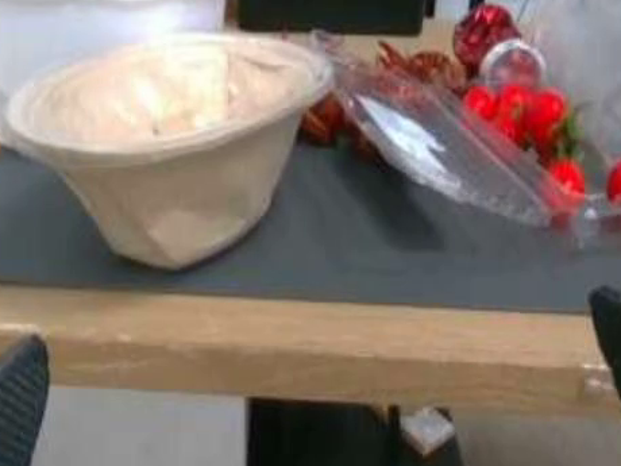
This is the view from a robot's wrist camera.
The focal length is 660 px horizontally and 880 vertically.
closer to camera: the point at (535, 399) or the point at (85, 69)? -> the point at (535, 399)
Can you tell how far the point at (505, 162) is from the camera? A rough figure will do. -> 396 mm
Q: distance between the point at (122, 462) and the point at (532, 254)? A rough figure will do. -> 883 mm
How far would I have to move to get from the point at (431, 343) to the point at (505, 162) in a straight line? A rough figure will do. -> 137 mm
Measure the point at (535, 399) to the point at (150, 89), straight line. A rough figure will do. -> 245 mm
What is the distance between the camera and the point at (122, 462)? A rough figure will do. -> 1077 mm
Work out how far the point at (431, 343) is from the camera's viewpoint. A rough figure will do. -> 293 mm
